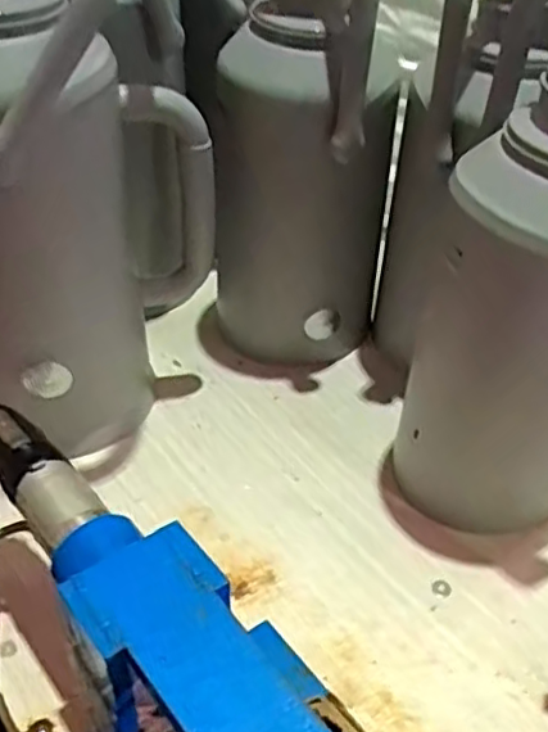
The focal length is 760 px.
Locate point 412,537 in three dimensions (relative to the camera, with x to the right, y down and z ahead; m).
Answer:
(0.115, 0.143, 0.626)

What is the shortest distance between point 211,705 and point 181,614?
4.5 cm

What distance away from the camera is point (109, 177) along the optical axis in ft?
1.929

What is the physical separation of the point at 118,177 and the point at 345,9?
209 mm

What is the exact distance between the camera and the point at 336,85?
23.38 inches

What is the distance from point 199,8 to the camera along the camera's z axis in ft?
2.384

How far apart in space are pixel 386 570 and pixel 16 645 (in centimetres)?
27.7

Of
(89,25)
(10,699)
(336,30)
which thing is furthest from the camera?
(336,30)

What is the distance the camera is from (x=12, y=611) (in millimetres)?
567

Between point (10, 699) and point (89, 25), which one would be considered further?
point (10, 699)

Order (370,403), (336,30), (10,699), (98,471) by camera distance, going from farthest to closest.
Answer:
(370,403) > (98,471) > (336,30) > (10,699)

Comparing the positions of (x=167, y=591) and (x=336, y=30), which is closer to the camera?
(x=167, y=591)

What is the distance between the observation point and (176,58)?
690mm

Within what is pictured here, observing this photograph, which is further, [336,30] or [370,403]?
[370,403]

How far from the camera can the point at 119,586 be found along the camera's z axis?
0.385 m

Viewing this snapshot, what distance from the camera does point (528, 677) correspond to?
534 mm

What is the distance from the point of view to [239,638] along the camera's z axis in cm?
39.2

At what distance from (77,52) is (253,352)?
1.332 feet

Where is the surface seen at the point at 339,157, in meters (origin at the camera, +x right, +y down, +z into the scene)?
(0.052, -0.164, 0.604)

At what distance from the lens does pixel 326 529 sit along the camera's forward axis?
0.626 metres

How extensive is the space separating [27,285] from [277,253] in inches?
9.61

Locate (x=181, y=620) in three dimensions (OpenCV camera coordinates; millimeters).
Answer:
(-45, 125, 376)

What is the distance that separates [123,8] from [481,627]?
20.90 inches
